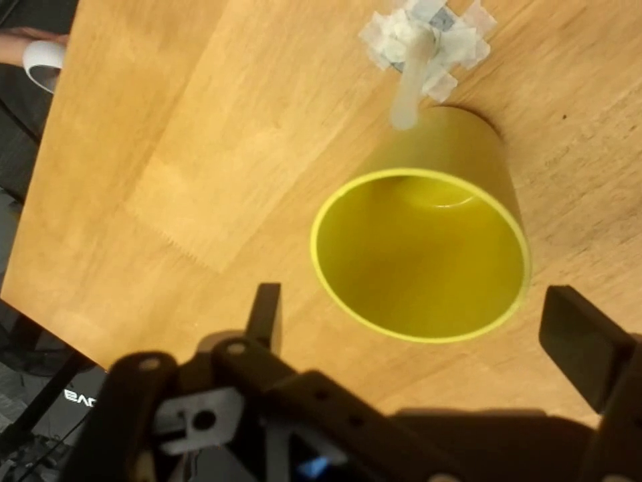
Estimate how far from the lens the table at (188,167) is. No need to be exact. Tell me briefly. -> The depth at the table at (188,167) is 293 mm.
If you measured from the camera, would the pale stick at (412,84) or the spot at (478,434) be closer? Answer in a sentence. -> Of the two, the pale stick at (412,84) and the spot at (478,434), the one nearest the camera is the spot at (478,434).
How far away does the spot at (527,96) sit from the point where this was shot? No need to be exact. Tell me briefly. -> The spot at (527,96) sits 210 mm from the camera.
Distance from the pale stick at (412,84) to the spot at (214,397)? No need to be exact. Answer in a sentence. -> As the crow flies, the spot at (214,397) to the pale stick at (412,84) is 102 mm.
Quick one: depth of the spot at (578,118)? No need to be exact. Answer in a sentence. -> Seen from the camera, the spot at (578,118) lies at a depth of 209 mm.
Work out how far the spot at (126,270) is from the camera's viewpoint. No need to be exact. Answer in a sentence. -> The camera is separated from the spot at (126,270) by 373 mm.
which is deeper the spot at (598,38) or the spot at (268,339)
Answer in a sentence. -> Of the two, the spot at (598,38) and the spot at (268,339), the farther is the spot at (598,38).
